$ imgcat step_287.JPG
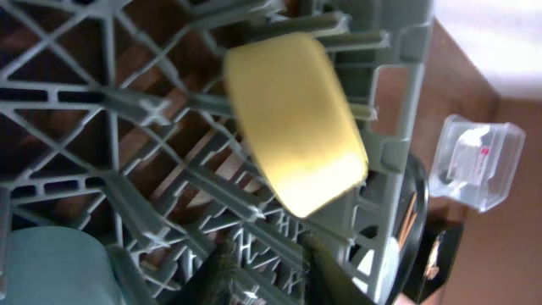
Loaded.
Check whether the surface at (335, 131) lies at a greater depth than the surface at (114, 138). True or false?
False.
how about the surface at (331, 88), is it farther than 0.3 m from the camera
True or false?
False.
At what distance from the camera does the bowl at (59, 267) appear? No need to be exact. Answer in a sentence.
From the lens, the bowl at (59, 267) is about 0.13 m away.
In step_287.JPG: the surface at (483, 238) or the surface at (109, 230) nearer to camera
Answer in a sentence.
Between the surface at (483, 238) and the surface at (109, 230), the one that comes first in depth is the surface at (109, 230).
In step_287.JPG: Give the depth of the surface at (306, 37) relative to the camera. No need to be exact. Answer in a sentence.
The camera is separated from the surface at (306, 37) by 0.16 m.
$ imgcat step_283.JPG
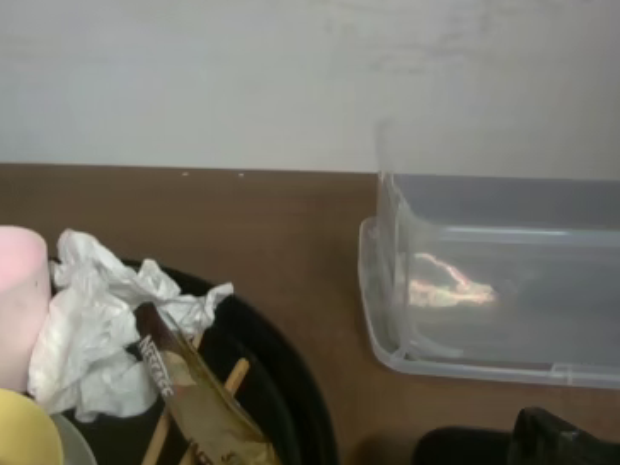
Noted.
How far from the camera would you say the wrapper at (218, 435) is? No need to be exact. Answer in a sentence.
The wrapper at (218, 435) has a depth from the camera of 0.27 m.
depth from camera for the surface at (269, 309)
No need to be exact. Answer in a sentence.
In camera coordinates, the surface at (269, 309) has a depth of 0.41 m.
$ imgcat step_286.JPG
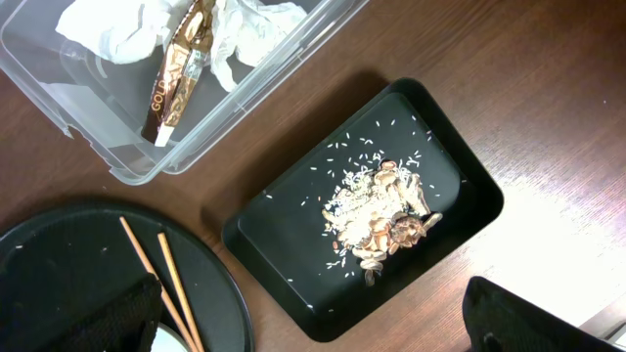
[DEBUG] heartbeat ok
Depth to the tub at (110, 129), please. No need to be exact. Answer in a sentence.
The picture puts the tub at (110, 129) at a depth of 0.31 m.
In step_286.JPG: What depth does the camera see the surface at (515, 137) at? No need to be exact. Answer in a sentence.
The distance between the camera and the surface at (515, 137) comes out to 0.37 m.
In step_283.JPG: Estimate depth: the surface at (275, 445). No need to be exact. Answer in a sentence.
The camera sees the surface at (275, 445) at a depth of 0.29 m.
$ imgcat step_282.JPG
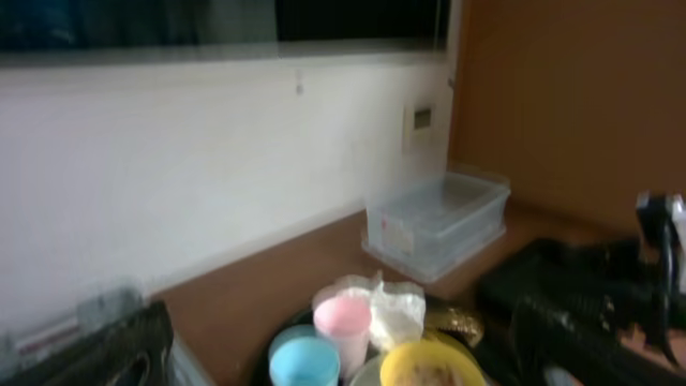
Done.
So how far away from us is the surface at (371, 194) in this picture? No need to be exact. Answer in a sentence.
Looking through the camera, the surface at (371, 194) is about 0.93 m away.
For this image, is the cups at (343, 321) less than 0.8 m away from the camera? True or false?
True.
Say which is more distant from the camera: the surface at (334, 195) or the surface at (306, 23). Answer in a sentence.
In this photo, of the surface at (334, 195) and the surface at (306, 23), the more distant one is the surface at (334, 195).
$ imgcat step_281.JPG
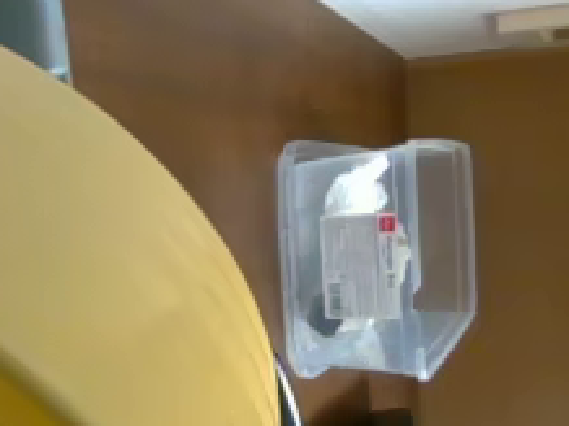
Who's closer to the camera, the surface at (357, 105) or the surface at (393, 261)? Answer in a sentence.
Looking at the surface at (357, 105) and the surface at (393, 261), what sits nearer the lens is the surface at (393, 261).
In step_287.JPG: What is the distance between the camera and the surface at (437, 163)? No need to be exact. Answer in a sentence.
In camera coordinates, the surface at (437, 163) has a depth of 0.61 m.
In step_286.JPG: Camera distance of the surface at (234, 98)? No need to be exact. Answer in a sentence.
The estimated depth of the surface at (234, 98) from the camera is 0.28 m.
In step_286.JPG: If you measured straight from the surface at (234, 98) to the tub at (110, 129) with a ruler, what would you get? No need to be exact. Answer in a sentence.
The Euclidean distance from the surface at (234, 98) to the tub at (110, 129) measures 0.13 m.
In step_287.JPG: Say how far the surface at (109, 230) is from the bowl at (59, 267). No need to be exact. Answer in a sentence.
The distance from the surface at (109, 230) to the bowl at (59, 267) is 0.05 m.
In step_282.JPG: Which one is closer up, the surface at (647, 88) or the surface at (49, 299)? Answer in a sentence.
Depth-wise, of the surface at (647, 88) and the surface at (49, 299), the nearer is the surface at (49, 299).
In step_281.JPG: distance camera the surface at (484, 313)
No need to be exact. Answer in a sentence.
Seen from the camera, the surface at (484, 313) lies at a depth of 1.11 m.
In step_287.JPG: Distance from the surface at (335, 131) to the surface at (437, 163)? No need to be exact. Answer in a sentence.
As the crow flies, the surface at (437, 163) to the surface at (335, 131) is 0.58 m.
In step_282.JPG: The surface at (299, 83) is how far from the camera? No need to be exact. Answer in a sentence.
The estimated depth of the surface at (299, 83) from the camera is 0.70 m.
